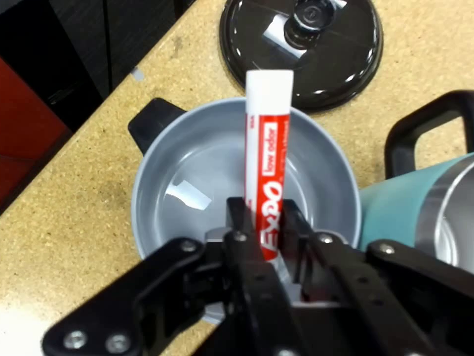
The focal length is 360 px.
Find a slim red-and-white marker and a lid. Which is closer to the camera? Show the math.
Slim red-and-white marker: at (269, 83), depth ≈ 15.8 cm
Lid: at (315, 37), depth ≈ 26.1 cm
Comparison: 15.8 < 26.1
Closer: slim red-and-white marker
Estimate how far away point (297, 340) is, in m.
0.074
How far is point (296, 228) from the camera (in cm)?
14.4
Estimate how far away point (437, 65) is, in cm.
27.8
